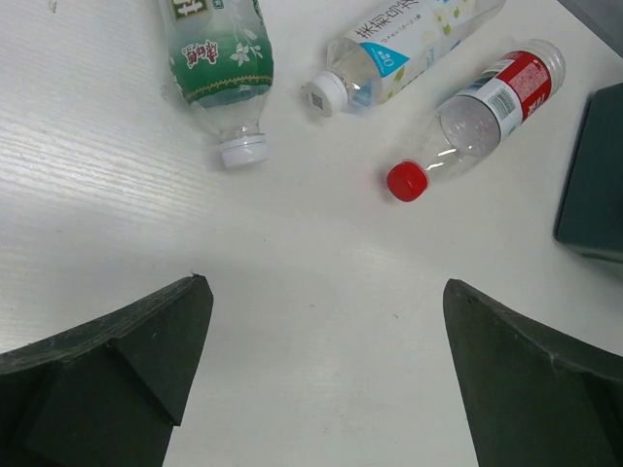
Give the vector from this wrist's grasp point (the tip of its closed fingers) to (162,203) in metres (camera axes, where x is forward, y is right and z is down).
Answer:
(0.147, -0.107, -0.039)

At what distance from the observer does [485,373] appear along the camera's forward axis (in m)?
0.102

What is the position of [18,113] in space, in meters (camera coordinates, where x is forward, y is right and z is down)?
(0.258, -0.171, -0.070)

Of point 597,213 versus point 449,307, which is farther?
point 597,213

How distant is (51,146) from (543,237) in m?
0.500

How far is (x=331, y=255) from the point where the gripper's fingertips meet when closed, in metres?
0.212

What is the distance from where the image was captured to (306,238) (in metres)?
0.349

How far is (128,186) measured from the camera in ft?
0.941

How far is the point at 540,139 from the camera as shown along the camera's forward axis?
48.1cm

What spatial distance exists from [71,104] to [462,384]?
0.894 feet

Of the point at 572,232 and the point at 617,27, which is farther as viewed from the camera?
the point at 617,27

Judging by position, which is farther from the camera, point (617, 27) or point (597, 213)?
point (617, 27)

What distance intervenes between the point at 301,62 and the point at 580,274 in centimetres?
45.8

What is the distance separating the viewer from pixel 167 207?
0.298 m

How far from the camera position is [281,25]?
0.328 meters

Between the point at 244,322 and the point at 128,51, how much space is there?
20.4 centimetres

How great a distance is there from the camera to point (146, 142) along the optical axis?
290 mm

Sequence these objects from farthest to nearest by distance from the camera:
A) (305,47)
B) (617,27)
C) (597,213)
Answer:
1. (617,27)
2. (597,213)
3. (305,47)

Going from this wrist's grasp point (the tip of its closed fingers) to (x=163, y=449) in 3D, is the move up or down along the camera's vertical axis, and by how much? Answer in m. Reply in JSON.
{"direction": "down", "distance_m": 0.040}

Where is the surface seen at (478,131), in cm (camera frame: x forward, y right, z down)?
(35.2, 14.3, -8.7)

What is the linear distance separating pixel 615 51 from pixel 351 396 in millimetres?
603

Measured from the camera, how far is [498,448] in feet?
0.304

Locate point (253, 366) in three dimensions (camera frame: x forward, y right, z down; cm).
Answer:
(33.4, -4.5, 10.5)

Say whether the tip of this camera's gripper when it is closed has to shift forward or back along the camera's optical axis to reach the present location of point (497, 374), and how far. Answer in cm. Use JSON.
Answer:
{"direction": "back", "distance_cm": 5.6}

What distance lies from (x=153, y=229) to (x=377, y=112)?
0.211 metres

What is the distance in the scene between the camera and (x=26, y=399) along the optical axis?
2.59 inches

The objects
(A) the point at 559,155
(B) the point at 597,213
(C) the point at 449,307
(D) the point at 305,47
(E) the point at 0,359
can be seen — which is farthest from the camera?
(A) the point at 559,155
